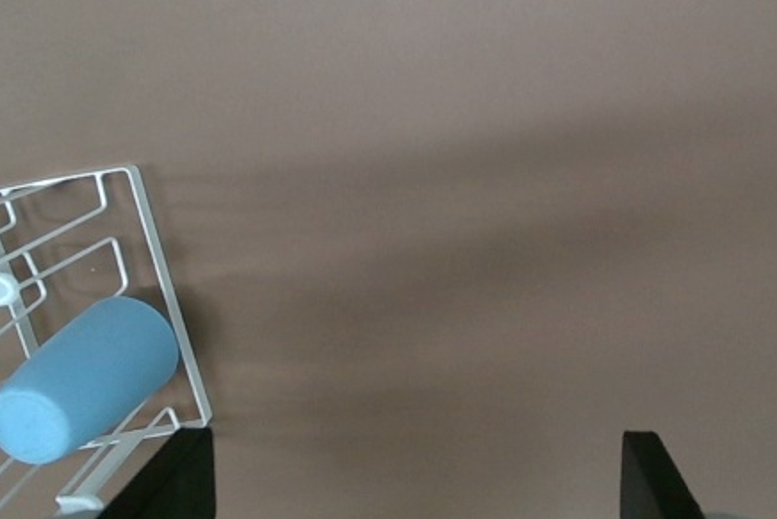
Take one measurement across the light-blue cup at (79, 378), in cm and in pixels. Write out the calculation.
Actual size ≈ 7.0 cm
Edge pixels: (47, 340), (116, 422)
Size in the image = √((116 - 47)² + (422 - 340)²) = 107 px
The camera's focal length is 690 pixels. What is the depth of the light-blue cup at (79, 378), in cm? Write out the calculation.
Distance = focal length · actual size / size in the image = 690 · 7.0 / 107 = 45.1 cm
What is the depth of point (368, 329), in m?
0.566
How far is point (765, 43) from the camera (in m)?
0.507
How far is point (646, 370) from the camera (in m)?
0.569
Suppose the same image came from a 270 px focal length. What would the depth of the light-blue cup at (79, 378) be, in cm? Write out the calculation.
Distance = focal length · actual size / size in the image = 270 · 7.0 / 107 = 17.7 cm
